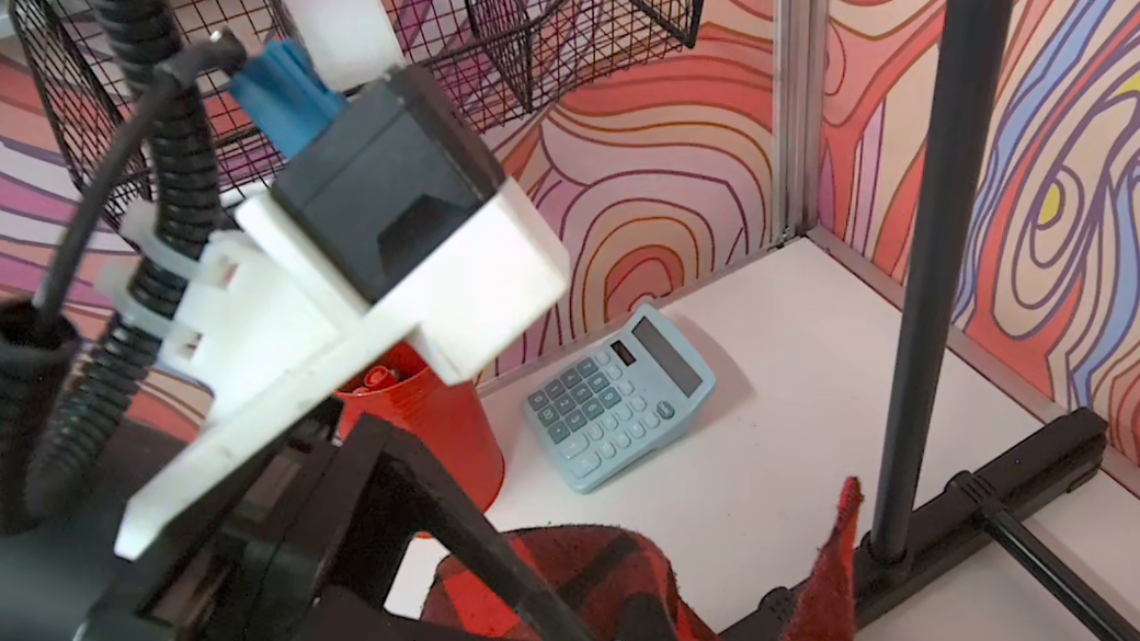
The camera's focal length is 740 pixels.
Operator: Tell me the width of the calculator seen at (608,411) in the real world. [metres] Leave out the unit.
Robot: 0.147
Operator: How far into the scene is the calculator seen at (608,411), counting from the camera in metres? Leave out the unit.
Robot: 0.622
